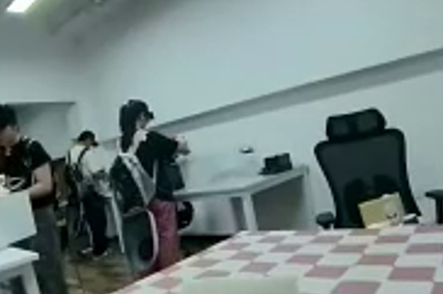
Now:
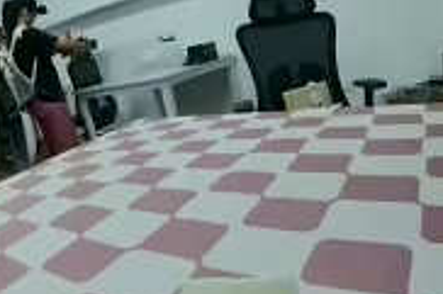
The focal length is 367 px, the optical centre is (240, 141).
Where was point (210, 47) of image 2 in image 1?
[285, 158]
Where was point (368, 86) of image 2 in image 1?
[438, 197]
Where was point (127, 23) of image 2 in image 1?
[207, 133]
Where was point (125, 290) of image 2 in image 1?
out of view
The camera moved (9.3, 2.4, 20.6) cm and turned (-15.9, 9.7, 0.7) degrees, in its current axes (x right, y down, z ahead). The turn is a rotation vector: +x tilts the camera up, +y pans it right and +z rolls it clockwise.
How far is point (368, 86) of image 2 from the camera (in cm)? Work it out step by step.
In image 1: (438, 197)
Lens distortion: too large to triangulate
Depth by eye ≈ 154.7 cm
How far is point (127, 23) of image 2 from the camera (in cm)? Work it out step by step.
In image 1: (207, 133)
Lens distortion: too large to triangulate
Depth by eye ≈ 348.0 cm
